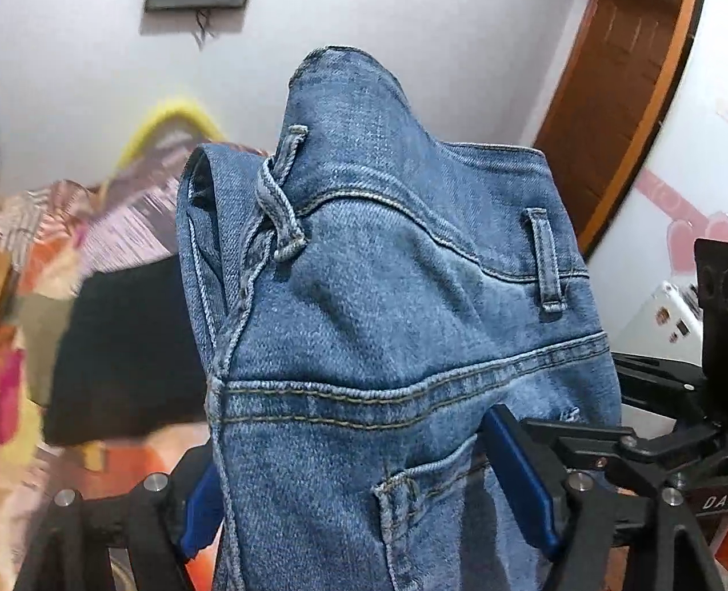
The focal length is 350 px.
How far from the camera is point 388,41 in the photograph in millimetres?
1331

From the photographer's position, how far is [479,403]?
0.114 m

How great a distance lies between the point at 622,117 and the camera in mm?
1395

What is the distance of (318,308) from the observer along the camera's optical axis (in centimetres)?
8.5

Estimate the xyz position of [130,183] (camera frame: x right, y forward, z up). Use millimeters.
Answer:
(-483, 587, 243)

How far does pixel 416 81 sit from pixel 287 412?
6.145 ft

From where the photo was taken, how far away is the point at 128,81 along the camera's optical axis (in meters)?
0.961

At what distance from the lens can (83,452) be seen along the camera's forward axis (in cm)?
23.7

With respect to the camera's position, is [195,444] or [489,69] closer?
[195,444]

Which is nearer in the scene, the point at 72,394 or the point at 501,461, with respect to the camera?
the point at 501,461

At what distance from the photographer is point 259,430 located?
0.075 meters

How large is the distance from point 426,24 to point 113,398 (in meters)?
1.853

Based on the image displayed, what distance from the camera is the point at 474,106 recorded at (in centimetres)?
178.6

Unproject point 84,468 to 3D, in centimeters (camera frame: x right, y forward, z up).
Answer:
(-26.8, 22.3, -15.8)

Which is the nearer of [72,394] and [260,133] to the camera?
[72,394]

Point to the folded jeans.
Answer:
(384, 350)

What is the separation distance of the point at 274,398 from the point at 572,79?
2494mm

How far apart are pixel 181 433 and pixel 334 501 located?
0.963 feet
